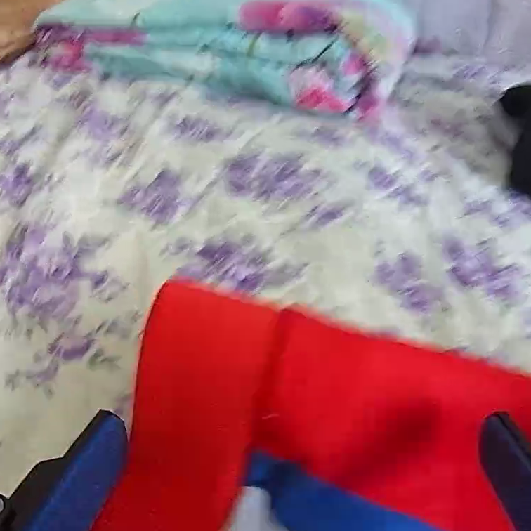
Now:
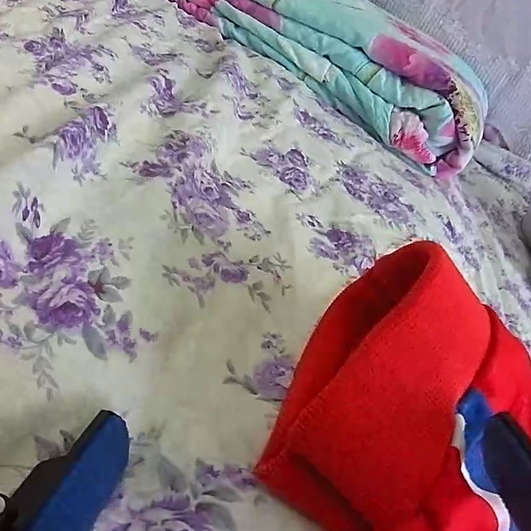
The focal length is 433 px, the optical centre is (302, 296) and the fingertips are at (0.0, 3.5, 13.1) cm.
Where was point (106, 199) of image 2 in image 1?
out of view
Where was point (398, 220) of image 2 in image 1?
[298, 196]
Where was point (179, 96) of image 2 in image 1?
[35, 176]
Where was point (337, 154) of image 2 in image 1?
[221, 151]
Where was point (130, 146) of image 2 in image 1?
out of view
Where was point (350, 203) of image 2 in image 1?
[230, 204]
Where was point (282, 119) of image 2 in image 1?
[148, 144]
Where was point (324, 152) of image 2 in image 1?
[204, 156]
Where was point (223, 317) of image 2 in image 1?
[65, 401]
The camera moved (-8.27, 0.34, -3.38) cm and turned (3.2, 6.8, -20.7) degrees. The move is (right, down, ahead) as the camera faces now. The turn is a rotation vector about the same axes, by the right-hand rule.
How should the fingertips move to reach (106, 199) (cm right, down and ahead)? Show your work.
In image 1: out of view, so can't triangulate
Estimated depth ≈ 15.2 cm
Right of the camera ≈ -7.6 cm
Down from the camera ≈ -3.7 cm
From the fingertips = (right, down, depth) - fingertips = (-7.6, -3.7, 15.2) - (0.0, 3.5, 13.1) = (-7.6, -7.2, 2.1) cm
If I closed now, would that point be between the fingertips? no
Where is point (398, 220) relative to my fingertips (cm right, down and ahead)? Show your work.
In image 1: (298, 196)
Lens distortion: small
Corrected for the turn = (298, 196) rotated by (-3.2, -6.8, 20.7) degrees = (279, 216)
Shift in x = 279 - 398 = -119 px
Pixels from centre = 279 - 302 = -23 px
Depth = (focal length · move right - pixels from centre · move ahead) / shift = (433 · (-8.27) - (-23) · (-3.38)) / (-119) = (-3580.91 - 77.74) / (-119) = -3658.65 / (-119) = 30.7 cm
Right of the camera ≈ 7.0 cm
Down from the camera ≈ -5.6 cm
From the fingertips = (right, down, depth) - fingertips = (7.0, -5.6, 30.7) - (0.0, 3.5, 13.1) = (7.0, -9.1, 17.6) cm
If I closed now, would that point be between the fingertips? no
